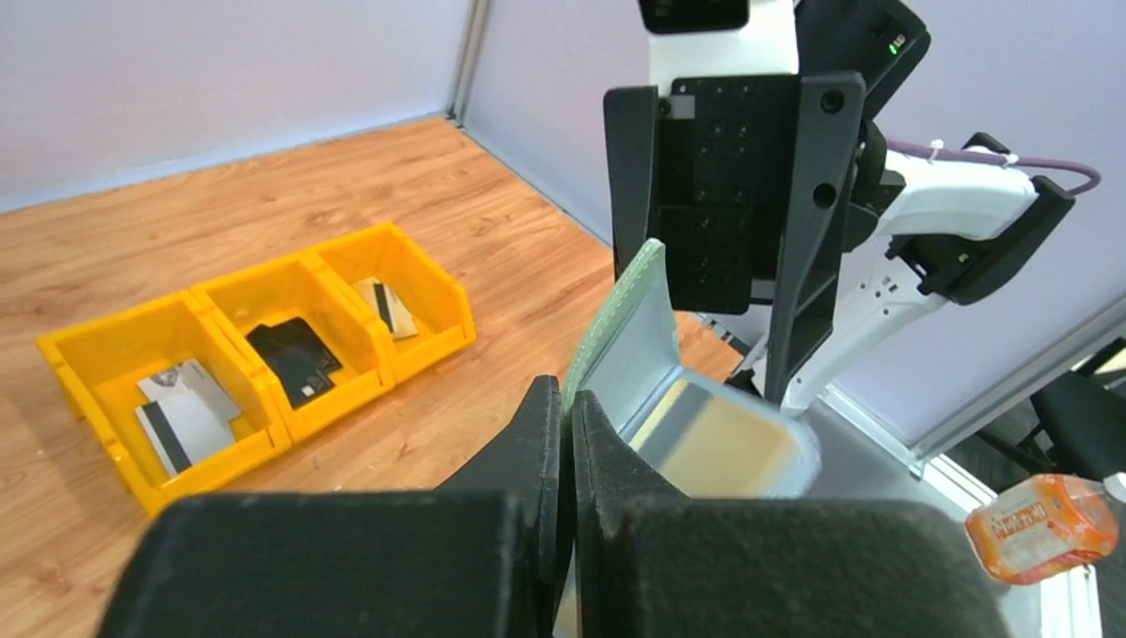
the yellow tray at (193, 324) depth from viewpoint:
0.547 m
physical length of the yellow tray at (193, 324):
0.356 m
